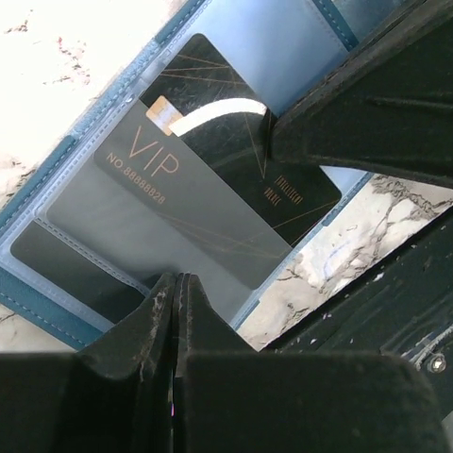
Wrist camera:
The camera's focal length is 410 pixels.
Query: If you cut the photo in half but wanted to keep the dark grey VIP card located at (38,249), which half would you keep, right or left? Format: JSON
Result: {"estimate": "left"}
Query: Which side of the dark grey VIP card located at (38,249) do I put my fingers on to slide it closer to the gripper, right or left, in the camera view? Format: JSON
Result: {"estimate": "left"}
